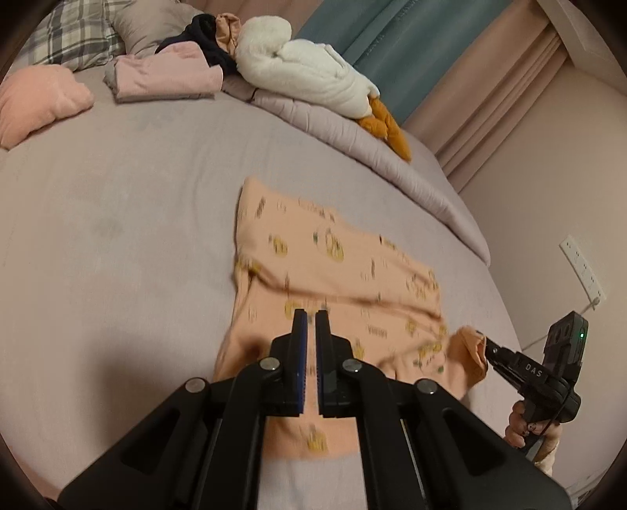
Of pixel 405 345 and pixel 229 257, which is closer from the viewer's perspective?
pixel 229 257

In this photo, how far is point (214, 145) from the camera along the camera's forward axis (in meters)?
0.32

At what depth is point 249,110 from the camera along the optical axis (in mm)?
490

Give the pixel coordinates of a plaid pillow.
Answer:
(74, 35)

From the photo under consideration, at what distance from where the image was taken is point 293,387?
0.07 meters

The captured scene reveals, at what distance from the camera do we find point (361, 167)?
1.984ft

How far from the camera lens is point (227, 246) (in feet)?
0.73

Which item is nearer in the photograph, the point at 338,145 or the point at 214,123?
the point at 214,123

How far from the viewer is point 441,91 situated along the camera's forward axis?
3.232 ft

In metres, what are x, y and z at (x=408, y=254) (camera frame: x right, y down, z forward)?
(0.181, -0.008, 0.438)

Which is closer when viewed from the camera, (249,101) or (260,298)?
(260,298)

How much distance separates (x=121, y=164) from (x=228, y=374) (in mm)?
257

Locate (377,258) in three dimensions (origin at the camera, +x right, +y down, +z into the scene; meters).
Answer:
(0.093, 0.000, 0.343)

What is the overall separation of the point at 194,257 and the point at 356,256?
0.660ft

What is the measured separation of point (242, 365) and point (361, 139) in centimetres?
61.4

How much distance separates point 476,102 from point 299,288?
1575 millimetres

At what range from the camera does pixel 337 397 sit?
0.216ft

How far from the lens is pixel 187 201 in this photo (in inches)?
8.94

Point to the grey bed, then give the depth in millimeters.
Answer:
(117, 235), 157 millimeters
